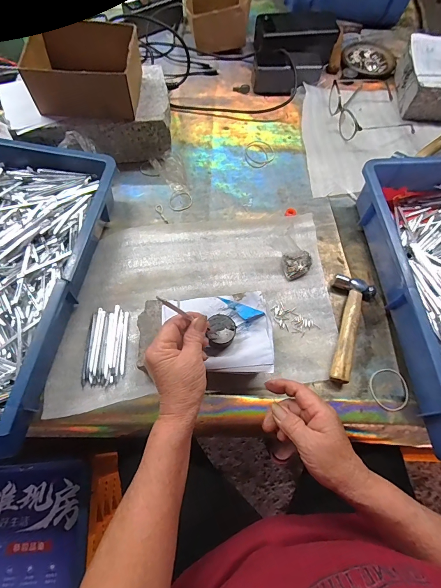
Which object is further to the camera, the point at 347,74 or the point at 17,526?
the point at 347,74

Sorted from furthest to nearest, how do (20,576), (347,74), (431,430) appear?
(347,74)
(20,576)
(431,430)

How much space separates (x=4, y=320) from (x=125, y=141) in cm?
33.3

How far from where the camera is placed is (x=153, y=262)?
46.7 centimetres

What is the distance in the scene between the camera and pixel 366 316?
1.552 ft

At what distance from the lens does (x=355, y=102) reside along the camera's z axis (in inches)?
25.98

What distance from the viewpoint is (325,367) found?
435 mm

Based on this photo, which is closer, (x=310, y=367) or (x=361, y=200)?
(x=310, y=367)

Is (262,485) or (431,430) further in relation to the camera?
(262,485)

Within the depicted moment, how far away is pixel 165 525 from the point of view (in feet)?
0.902

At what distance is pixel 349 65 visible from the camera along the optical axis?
2.236 feet

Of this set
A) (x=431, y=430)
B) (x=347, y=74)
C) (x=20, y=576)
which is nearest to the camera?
(x=431, y=430)

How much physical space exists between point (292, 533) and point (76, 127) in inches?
23.66

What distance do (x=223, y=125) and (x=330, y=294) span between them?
1.231 feet

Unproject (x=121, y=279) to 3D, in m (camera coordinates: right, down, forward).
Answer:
(-0.142, -0.020, 0.452)

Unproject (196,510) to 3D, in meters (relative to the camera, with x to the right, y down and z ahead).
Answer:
(-0.035, 0.312, 0.447)

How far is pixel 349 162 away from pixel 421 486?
0.826 m

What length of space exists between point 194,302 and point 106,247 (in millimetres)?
169

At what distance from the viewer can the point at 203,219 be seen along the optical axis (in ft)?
1.719

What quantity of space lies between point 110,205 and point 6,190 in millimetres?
148

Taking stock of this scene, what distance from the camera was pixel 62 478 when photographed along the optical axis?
570 mm

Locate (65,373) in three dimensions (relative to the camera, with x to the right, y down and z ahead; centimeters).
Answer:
(-20.2, 10.4, 40.4)

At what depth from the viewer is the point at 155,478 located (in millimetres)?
282
